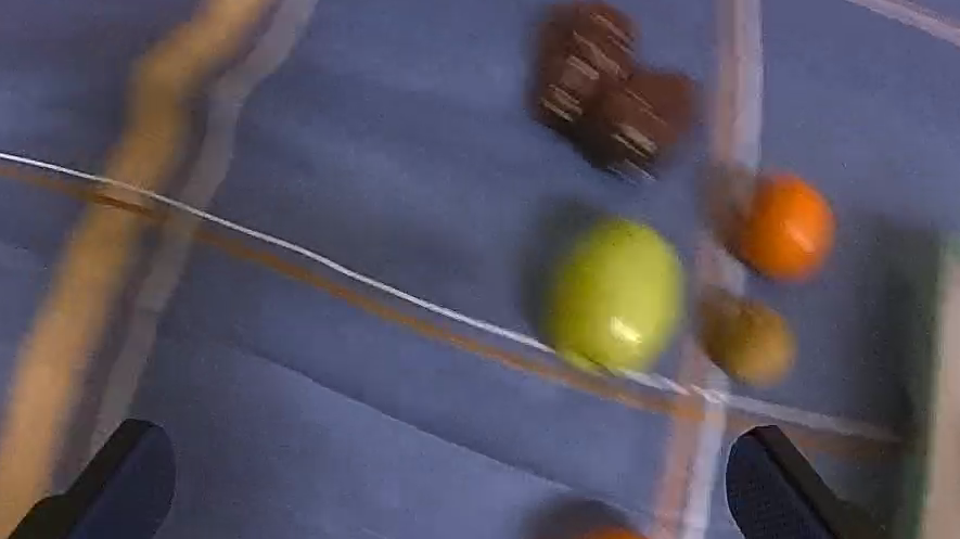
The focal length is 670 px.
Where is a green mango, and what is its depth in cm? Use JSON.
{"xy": [617, 297], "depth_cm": 19.0}
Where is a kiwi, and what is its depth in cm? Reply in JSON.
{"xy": [750, 335], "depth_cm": 19.6}
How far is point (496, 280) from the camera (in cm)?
22.6
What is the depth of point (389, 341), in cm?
21.7
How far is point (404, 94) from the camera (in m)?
0.259
